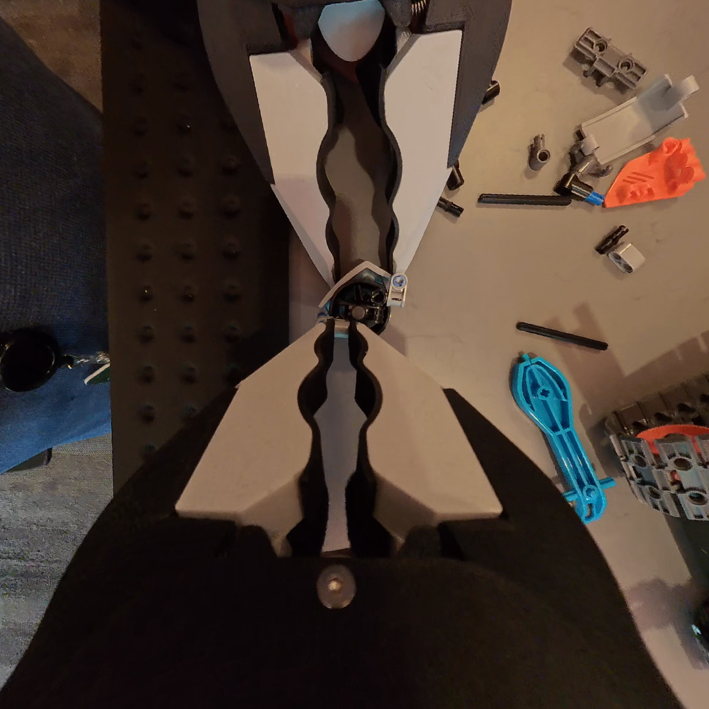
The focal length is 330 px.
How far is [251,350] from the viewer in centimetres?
17.2

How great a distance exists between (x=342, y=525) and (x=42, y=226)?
22.4cm

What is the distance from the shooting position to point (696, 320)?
0.187 metres

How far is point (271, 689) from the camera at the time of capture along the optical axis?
0.040 meters

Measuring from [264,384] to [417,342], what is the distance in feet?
0.380

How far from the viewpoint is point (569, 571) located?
57 millimetres

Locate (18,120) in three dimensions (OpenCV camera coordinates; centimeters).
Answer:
(-15.9, -11.0, 15.0)

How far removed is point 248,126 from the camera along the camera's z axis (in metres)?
0.123

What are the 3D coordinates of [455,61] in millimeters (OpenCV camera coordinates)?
(32, -96, 111)

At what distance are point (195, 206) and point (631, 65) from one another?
0.234m

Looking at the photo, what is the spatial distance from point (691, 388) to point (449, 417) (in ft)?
0.601

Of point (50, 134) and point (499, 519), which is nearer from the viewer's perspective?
point (499, 519)

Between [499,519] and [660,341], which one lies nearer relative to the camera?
[499,519]

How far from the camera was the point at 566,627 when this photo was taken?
47 mm

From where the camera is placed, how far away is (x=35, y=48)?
119.6cm

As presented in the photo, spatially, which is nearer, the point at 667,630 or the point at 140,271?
the point at 140,271

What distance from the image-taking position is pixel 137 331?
173mm

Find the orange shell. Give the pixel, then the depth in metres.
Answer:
(652, 178), 0.184 metres
